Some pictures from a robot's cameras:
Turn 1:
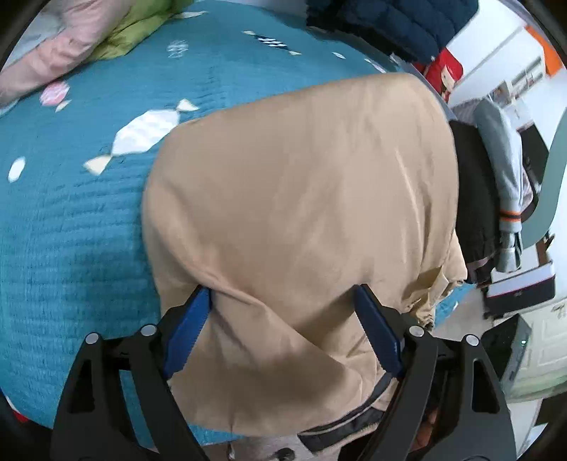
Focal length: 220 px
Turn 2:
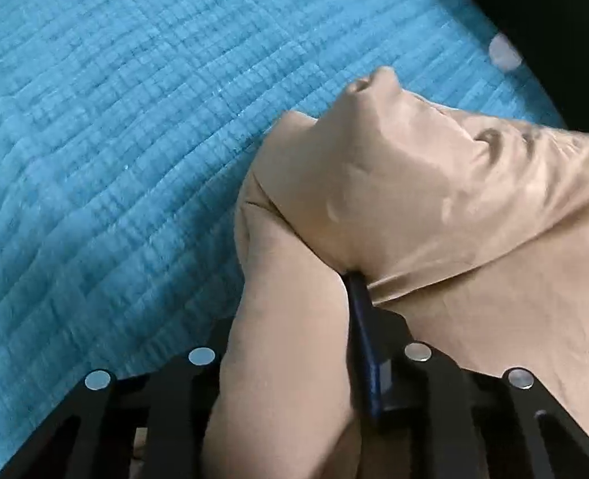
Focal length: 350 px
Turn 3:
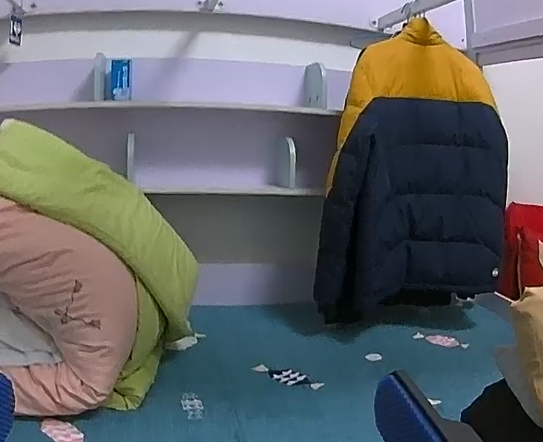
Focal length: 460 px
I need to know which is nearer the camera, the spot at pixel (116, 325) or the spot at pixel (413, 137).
The spot at pixel (116, 325).
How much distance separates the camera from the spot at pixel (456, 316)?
About 1368 millimetres.
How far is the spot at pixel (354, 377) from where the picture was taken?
About 998 millimetres.
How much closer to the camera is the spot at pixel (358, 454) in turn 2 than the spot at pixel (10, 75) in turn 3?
1029 millimetres.
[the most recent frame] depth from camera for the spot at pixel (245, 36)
About 1275 millimetres.
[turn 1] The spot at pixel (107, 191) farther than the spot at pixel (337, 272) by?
About 61 millimetres.
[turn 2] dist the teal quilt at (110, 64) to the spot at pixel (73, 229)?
About 95 millimetres.
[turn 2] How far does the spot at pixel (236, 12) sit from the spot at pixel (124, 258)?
About 161 millimetres.
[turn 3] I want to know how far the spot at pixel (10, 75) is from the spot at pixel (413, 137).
About 1125 millimetres.
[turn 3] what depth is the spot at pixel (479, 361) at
About 1082 millimetres.
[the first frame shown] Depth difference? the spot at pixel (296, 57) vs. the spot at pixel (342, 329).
About 290 millimetres.
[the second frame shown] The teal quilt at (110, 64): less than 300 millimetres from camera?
Yes.
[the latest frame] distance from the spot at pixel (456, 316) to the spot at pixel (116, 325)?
About 1072 millimetres.
